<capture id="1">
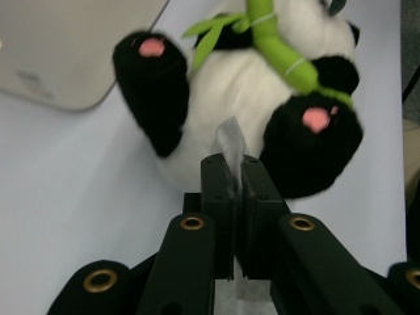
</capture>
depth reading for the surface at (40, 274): 0.228 metres
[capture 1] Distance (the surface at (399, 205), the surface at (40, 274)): 0.313 metres
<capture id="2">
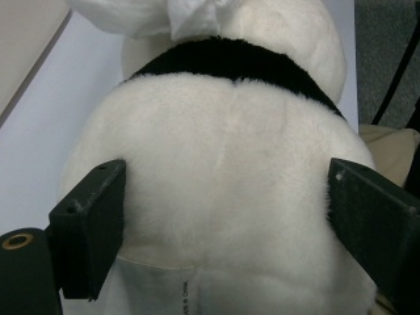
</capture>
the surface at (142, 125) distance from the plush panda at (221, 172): 0.030 metres
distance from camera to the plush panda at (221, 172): 0.091 metres
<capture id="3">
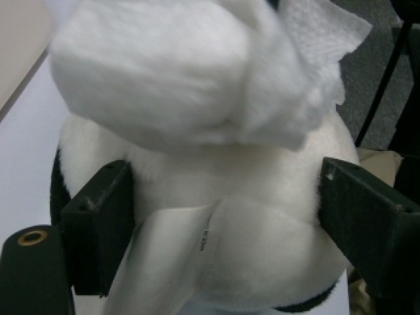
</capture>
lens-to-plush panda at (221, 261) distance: 0.088 metres
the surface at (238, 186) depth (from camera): 0.086 metres
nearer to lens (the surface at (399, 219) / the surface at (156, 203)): the surface at (399, 219)
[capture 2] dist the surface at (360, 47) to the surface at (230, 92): 1.242 metres
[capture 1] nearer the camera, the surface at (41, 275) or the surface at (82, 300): the surface at (82, 300)
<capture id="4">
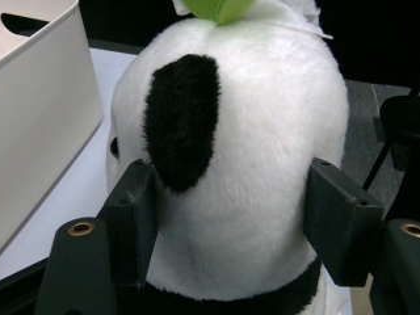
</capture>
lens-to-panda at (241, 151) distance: 0.087 metres
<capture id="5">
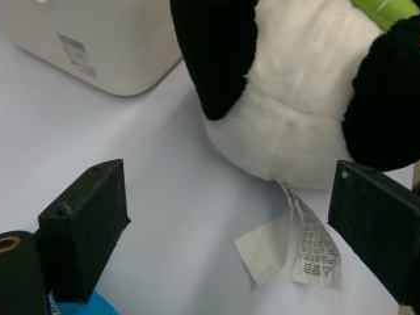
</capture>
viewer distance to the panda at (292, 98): 0.146 metres
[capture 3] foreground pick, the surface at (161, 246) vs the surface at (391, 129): the surface at (161, 246)
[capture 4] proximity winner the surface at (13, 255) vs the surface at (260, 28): the surface at (260, 28)
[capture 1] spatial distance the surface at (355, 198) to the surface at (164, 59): 0.205 metres
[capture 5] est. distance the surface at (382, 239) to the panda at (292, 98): 0.084 metres
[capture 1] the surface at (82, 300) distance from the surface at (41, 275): 0.221 metres
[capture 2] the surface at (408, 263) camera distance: 0.064 metres
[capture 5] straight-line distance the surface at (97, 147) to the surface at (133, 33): 0.095 metres
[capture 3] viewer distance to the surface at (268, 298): 0.093 metres
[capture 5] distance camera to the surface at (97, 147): 0.227 metres
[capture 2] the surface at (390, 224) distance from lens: 0.068 metres
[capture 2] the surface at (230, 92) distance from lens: 0.099 metres
